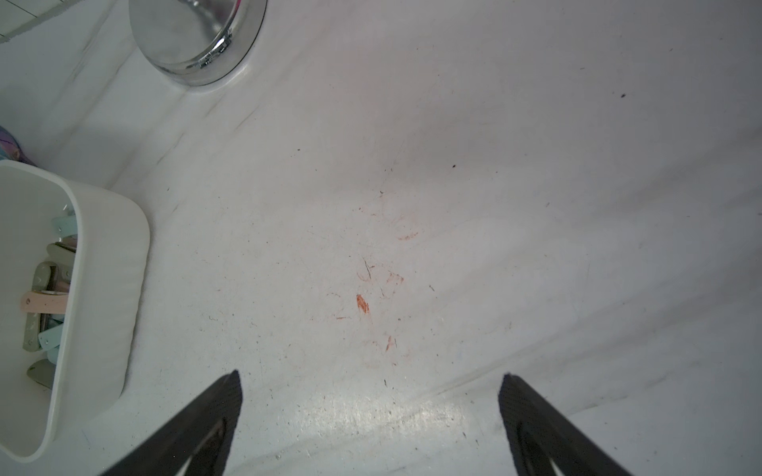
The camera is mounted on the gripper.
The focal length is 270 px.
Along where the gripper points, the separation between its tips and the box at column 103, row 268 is 5.4 inches.
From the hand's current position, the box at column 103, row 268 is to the left.
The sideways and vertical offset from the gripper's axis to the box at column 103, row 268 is 9.4 inches left and 1.6 inches down.
